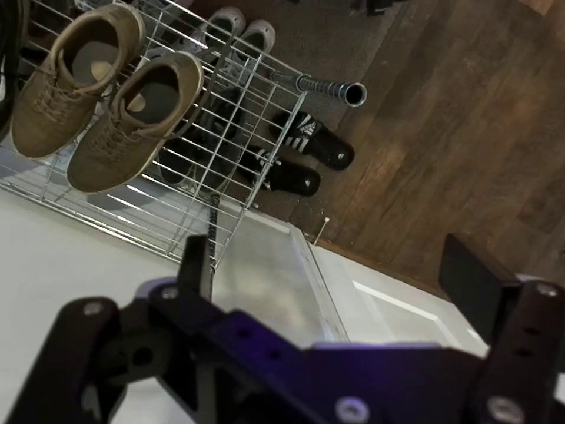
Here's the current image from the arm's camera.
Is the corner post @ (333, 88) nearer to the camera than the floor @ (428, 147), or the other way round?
Should be the corner post.
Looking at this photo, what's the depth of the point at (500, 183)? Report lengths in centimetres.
152 cm from the camera.
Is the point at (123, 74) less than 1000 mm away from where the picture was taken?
Yes.
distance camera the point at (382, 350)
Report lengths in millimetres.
Maybe 100 mm.
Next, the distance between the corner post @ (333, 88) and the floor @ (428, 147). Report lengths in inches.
That's roughly 41 in.
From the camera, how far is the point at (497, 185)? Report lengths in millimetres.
Estimated at 1518 mm.
